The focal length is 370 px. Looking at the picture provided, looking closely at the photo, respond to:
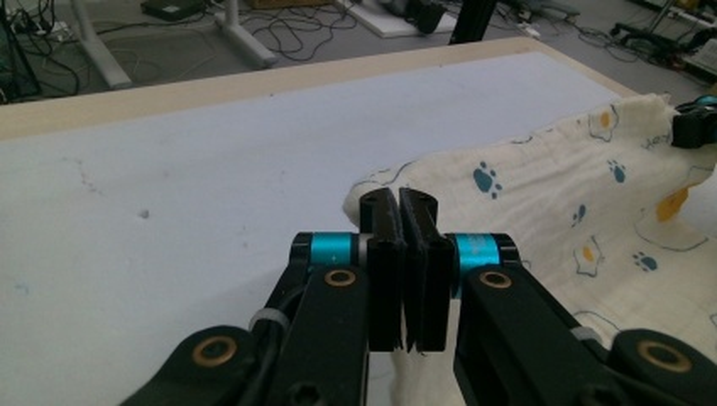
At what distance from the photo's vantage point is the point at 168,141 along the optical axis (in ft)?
0.814

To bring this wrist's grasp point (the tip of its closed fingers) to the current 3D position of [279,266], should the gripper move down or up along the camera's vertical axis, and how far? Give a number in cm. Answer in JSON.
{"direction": "down", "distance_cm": 2.6}

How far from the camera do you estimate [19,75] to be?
1.189 meters

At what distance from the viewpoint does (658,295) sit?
0.739 feet

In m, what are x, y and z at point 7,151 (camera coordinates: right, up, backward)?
(-0.210, 0.031, -0.218)

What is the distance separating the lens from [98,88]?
1332mm

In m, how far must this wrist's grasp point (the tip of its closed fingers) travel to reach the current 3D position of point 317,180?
0.139

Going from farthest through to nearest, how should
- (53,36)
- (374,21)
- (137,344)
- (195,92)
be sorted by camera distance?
1. (374,21)
2. (53,36)
3. (195,92)
4. (137,344)

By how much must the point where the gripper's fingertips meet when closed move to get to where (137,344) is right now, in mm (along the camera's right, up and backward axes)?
(-104, -53, -43)

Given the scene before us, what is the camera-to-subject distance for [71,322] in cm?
15.7

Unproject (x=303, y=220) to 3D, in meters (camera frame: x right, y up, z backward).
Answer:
(-0.033, -0.011, -0.220)

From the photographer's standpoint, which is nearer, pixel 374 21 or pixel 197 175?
pixel 197 175

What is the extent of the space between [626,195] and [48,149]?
35.7 cm

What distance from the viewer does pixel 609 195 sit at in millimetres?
217

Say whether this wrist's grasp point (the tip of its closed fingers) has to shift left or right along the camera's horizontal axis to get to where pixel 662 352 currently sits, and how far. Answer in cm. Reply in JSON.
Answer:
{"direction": "right", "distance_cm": 3.5}

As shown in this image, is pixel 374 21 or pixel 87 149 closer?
pixel 87 149

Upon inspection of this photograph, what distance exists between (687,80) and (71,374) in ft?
11.533

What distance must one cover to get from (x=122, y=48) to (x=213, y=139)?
167.1 centimetres

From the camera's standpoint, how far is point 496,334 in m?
0.059

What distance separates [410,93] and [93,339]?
30.2cm

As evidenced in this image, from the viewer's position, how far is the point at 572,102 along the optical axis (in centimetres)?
40.3

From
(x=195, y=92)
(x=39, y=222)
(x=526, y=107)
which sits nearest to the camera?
(x=39, y=222)

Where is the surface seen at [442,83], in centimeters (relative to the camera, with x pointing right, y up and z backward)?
(8.6, 12.3, -37.9)

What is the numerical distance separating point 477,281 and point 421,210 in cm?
2.6

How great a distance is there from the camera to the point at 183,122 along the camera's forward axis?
264 millimetres

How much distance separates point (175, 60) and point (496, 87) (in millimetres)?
1543
